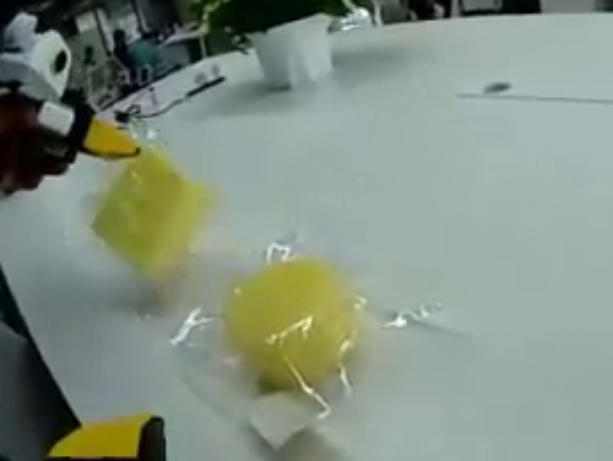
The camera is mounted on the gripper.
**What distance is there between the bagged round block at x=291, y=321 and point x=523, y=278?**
about 147 mm

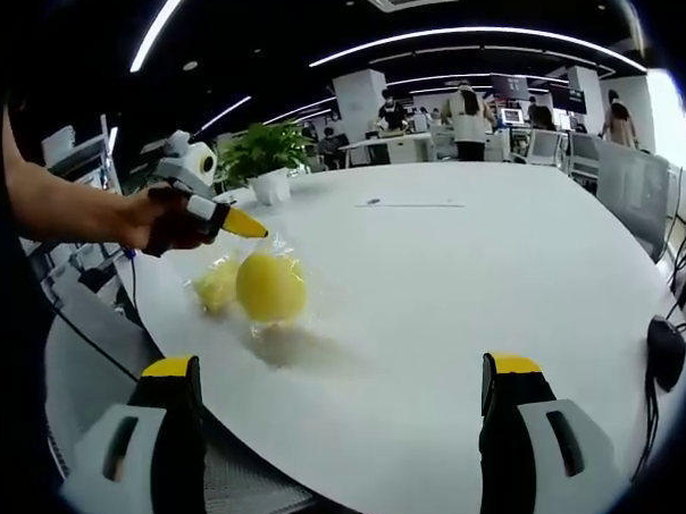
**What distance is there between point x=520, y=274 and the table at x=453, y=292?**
about 113 mm

